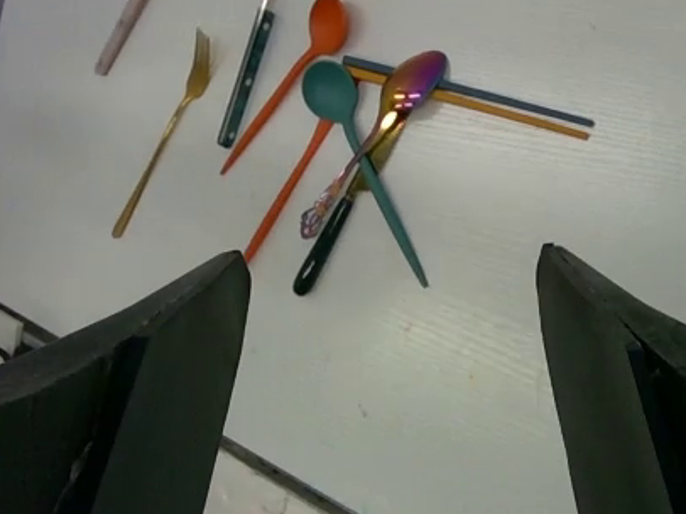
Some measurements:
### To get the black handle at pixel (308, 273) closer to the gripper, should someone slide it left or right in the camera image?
right

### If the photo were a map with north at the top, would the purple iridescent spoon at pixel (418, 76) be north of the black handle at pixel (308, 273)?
yes

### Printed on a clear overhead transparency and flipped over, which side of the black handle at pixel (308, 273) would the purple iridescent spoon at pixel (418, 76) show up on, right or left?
left

